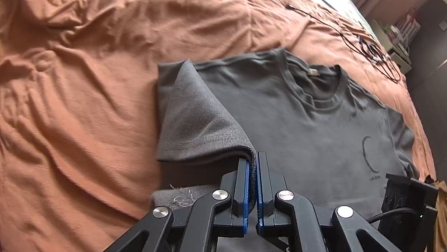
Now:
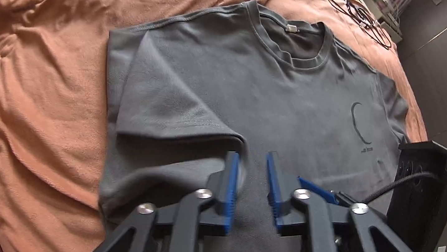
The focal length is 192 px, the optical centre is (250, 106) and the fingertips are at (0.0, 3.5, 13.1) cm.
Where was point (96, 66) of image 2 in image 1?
[146, 100]
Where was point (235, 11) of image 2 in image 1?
[267, 58]
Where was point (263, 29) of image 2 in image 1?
[290, 75]
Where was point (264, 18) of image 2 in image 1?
[290, 64]
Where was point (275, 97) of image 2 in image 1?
[300, 135]
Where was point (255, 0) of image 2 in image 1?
[283, 47]
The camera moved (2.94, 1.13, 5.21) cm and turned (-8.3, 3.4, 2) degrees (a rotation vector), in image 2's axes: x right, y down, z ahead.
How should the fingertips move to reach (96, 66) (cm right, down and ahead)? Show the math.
Match in image 1: (146, 100)
Lens distortion: too large to triangulate
Estimated depth ≈ 17.6 cm
Right of the camera ≈ -19.0 cm
Down from the camera ≈ -4.8 cm
Offset = (right, down, depth) - fingertips = (-19.0, -4.8, 17.6) - (0.0, 3.5, 13.1) = (-19.0, -8.3, 4.5) cm
Between the fingers? no
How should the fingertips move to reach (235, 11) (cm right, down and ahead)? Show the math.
Match in image 1: (267, 58)
Lens distortion: too large to triangulate
Estimated depth ≈ 27.1 cm
Right of the camera ≈ -2.3 cm
Down from the camera ≈ -14.7 cm
Offset = (right, down, depth) - fingertips = (-2.3, -14.7, 27.1) - (0.0, 3.5, 13.1) = (-2.3, -18.2, 14.0) cm
Between the fingers? no
